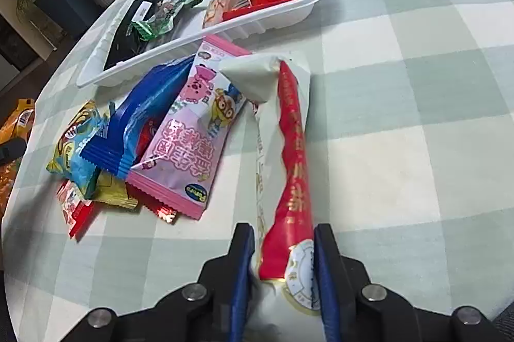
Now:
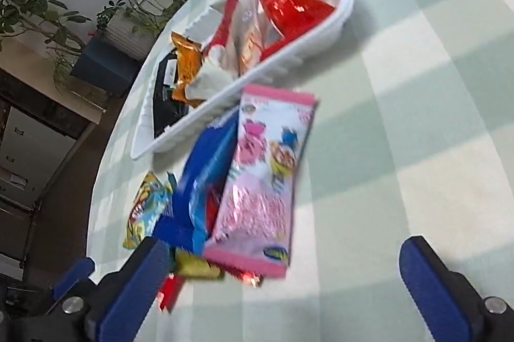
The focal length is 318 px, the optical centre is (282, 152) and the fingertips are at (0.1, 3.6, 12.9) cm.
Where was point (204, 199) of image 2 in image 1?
[141, 126]
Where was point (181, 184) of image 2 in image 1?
[121, 110]
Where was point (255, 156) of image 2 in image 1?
[199, 97]
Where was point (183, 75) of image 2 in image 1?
[152, 17]
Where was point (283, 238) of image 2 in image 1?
[206, 179]
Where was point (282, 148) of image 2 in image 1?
[226, 96]
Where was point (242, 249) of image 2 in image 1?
[165, 180]
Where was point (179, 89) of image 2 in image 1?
[145, 27]
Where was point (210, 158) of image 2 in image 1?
[156, 90]
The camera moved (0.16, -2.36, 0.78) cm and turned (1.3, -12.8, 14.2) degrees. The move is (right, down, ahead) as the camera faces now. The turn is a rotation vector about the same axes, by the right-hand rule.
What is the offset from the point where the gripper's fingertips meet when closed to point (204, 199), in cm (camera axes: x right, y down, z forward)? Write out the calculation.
Same point in image 1: (141, 126)
Lens distortion: large, but it mostly cancels out here
Without the rotation = (141, 126) rotated by (-1.3, 12.8, -14.2) degrees = (218, 159)
Shift in y = 159 - 199 = -40 px
Pixels from centre = 159 - 152 = 7 px
Depth = (focal length × move down - pixels from centre × move ahead) / shift = (318 × (-2.36) - 7 × 0.78) / (-40) = (-750.48 - 5.46) / (-40) = -755.94 / (-40) = 18.9 cm
Right of the camera ≈ -4.8 cm
Down from the camera ≈ 2.8 cm
Offset = (right, down, depth) - fingertips = (-4.8, 2.8, 18.9) - (0.1, 3.6, 12.9) = (-4.9, -0.8, 6.0) cm
Would the fingertips close on that exact spot? no
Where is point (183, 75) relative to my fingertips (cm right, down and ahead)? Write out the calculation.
Same point in image 1: (152, 17)
Lens distortion: too large to triangulate
Estimated depth ≈ 30.2 cm
Right of the camera ≈ -10.0 cm
Down from the camera ≈ -7.8 cm
Offset = (right, down, depth) - fingertips = (-10.0, -7.8, 30.2) - (0.1, 3.6, 12.9) = (-10.1, -11.4, 17.3) cm
Would the fingertips close on that exact spot? no
